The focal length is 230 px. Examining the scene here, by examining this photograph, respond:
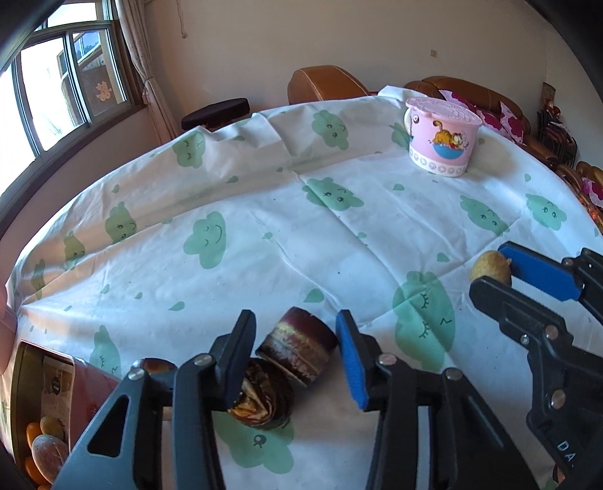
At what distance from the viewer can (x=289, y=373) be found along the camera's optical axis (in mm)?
93

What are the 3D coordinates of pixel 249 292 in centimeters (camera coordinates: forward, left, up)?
(15.6, 3.2, -2.4)

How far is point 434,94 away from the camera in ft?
4.836

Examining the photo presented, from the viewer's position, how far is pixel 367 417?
3.73 inches

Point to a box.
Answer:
(49,411)

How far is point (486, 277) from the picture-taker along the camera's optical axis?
0.076m

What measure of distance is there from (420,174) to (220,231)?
23.3cm

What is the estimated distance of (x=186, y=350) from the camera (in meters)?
0.130

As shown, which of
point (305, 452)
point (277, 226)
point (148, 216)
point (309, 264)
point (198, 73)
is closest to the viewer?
point (305, 452)

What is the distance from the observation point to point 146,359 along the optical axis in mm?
101

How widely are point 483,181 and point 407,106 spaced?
14.2cm

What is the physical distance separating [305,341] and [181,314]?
0.101 metres

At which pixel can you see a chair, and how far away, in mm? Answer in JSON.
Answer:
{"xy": [324, 83], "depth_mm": 921}

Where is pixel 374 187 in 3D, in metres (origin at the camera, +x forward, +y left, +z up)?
(0.221, -0.082, 0.073)

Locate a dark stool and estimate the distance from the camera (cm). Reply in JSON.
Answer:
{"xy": [217, 111], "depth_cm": 145.7}

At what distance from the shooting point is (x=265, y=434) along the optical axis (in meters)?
0.095

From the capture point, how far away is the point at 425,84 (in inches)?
58.95

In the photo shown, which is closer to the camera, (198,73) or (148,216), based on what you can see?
(148,216)

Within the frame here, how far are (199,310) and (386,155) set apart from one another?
0.918ft

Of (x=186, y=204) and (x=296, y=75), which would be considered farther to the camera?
(x=296, y=75)

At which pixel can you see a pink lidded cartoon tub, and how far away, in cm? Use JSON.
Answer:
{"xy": [441, 138], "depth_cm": 19.7}

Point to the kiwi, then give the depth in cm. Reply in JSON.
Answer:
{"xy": [489, 268], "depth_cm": 8.2}
